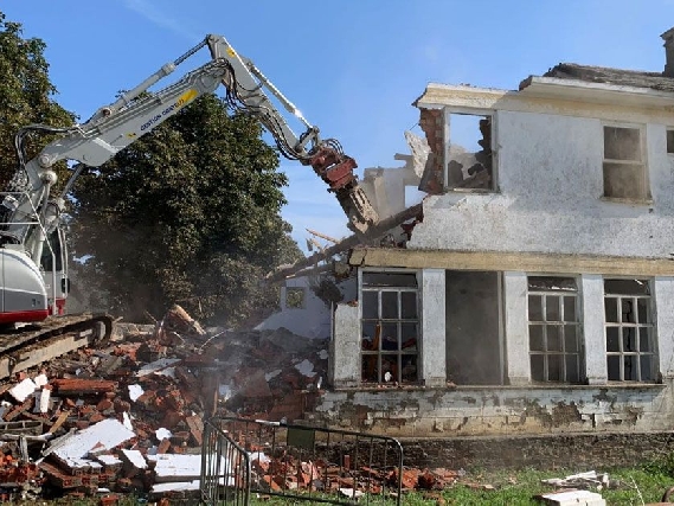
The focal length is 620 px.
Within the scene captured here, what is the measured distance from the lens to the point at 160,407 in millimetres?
10560

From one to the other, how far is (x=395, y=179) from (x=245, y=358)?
25.9ft

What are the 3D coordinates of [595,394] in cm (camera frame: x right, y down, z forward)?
(461, 251, 1110)

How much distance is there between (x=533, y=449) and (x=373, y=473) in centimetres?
313

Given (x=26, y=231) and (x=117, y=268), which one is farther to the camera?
(x=117, y=268)

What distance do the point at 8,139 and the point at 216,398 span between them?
9193 millimetres

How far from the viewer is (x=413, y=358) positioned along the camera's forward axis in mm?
11223

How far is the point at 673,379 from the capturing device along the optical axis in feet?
38.1

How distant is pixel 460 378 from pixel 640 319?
358 centimetres

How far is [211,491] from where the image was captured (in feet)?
20.6

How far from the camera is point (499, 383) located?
11.1 m

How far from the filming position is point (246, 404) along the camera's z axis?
35.2 ft

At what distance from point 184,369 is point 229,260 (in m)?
10.5

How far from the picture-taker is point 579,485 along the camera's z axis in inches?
377

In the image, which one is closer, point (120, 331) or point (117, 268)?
point (120, 331)

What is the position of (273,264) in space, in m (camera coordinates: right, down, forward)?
(-2.48, 0.46, 23.98)

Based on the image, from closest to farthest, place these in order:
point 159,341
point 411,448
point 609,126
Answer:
point 411,448
point 609,126
point 159,341

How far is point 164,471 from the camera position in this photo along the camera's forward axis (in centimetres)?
837

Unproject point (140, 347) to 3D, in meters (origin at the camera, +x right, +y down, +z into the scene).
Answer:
(-4.16, 2.01, 13.08)

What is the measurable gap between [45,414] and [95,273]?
13691 millimetres

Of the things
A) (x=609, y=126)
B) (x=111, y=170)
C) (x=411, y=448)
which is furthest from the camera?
(x=111, y=170)

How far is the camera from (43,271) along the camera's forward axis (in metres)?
12.2
